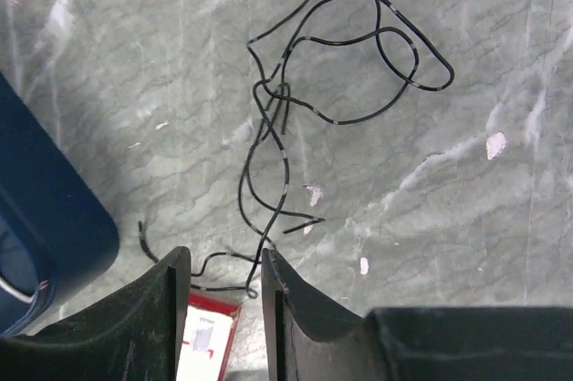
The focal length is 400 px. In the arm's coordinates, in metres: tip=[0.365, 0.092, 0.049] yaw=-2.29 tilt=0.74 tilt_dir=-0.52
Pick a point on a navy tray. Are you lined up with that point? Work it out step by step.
Navy tray: at (46, 238)
Where the gripper would land if lowered straight down: (245, 234)
Gap right in the image ~ -0.069 m
Gap up in the image ~ 0.007 m
Image right, in the arm's axes = (cos(yaw), sin(yaw)) = (cos(-2.29), sin(-2.29)) = (-0.659, -0.752)
Image up, in the arm's axes = (-sin(yaw), cos(yaw)) = (0.752, -0.659)
Move = gap right * image right + gap up * image up = -0.069 * (-0.659, -0.752) + 0.007 * (0.752, -0.659) = (0.051, 0.047) m
Goal = tip + move = (0.365, 0.092) + (0.051, 0.047) = (0.416, 0.139) m
Distance to move = sqrt(0.051**2 + 0.047**2) = 0.069 m
Lined up (within 0.02 m)? 0.069 >= 0.02, so no
